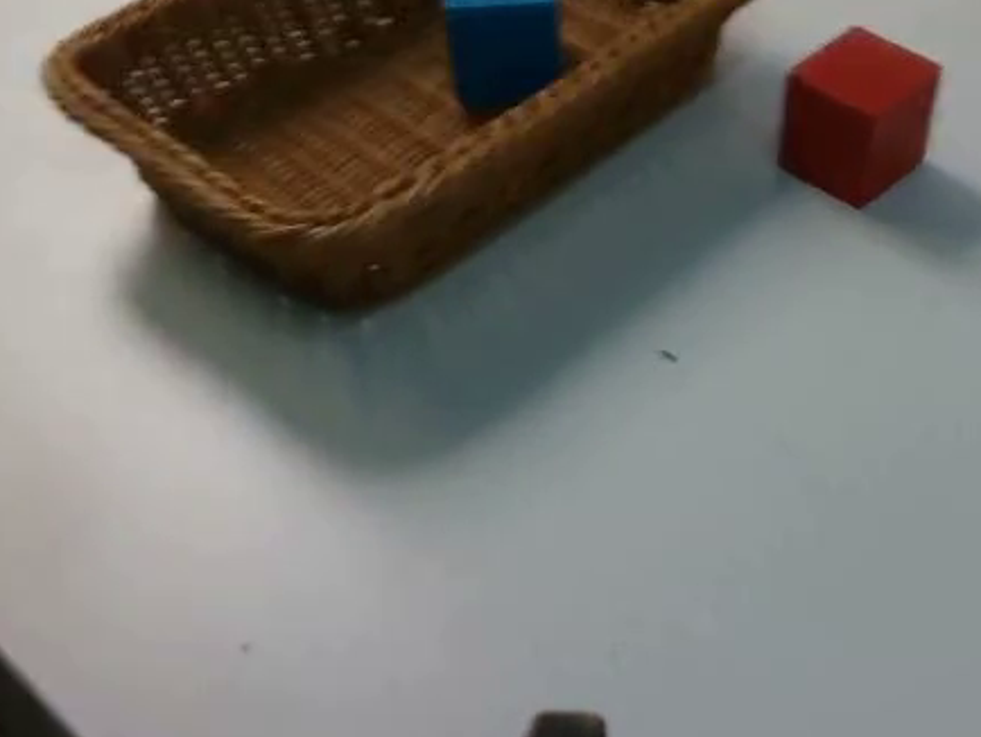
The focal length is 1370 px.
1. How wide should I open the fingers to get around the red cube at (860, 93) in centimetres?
7.0
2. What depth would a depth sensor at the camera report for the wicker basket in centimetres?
65.5
